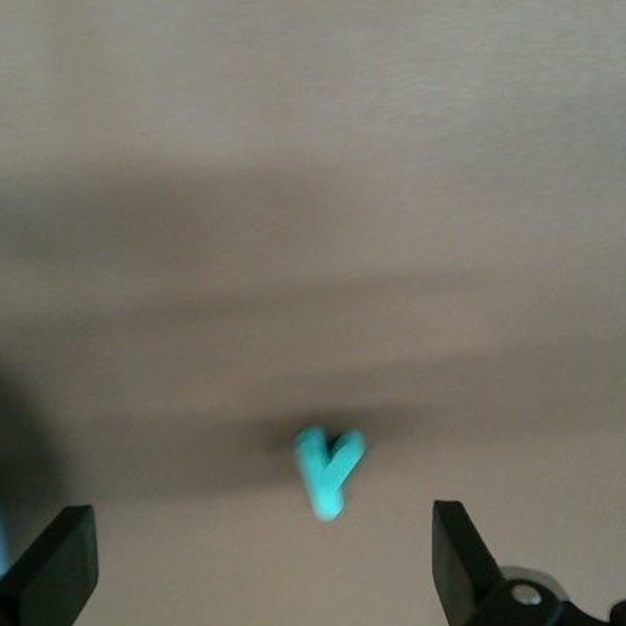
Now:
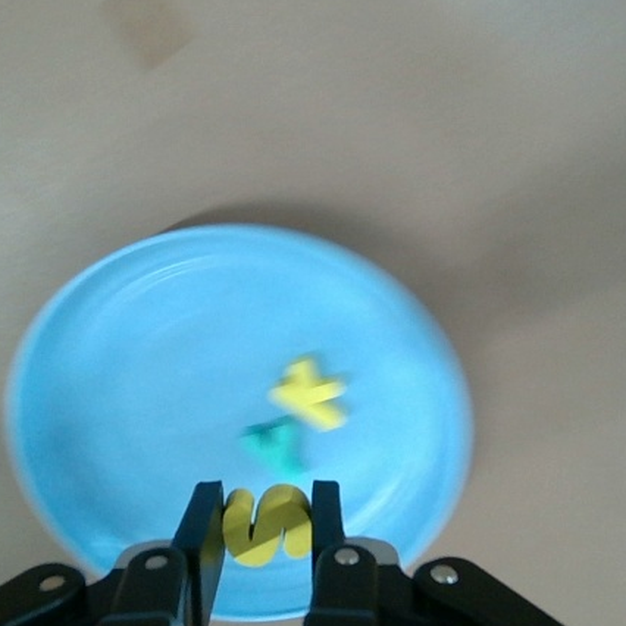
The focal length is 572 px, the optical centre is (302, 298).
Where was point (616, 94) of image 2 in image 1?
[268, 312]
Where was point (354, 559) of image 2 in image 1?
on the gripper
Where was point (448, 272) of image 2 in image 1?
[52, 428]
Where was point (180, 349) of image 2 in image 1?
out of view
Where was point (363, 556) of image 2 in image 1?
on the gripper
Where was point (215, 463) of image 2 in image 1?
out of view
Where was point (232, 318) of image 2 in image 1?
out of view
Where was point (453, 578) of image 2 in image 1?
on the gripper
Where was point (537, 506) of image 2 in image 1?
out of view
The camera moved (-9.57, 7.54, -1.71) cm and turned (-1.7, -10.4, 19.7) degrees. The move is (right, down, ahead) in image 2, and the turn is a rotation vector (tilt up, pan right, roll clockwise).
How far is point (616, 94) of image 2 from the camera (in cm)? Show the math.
Same point in image 1: (268, 312)
Lens distortion: small
Without the rotation = (268, 312) rotated by (1.7, 10.4, -19.7) degrees = (374, 288)
Parallax in x = 374 - 616 = -242 px
Pixels from centre = 374 - 302 = 72 px
Depth = (focal length × move right - pixels from centre × move ahead) / parallax = (572 × (-9.57) - 72 × (-1.71)) / (-242) = (-5474.04 - (-123.12)) / (-242) = -5350.92 / (-242) = 22.1 cm
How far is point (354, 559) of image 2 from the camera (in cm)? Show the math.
Same point in image 1: it moves with the camera, so can't triangulate
Estimated depth ≈ 11.6 cm
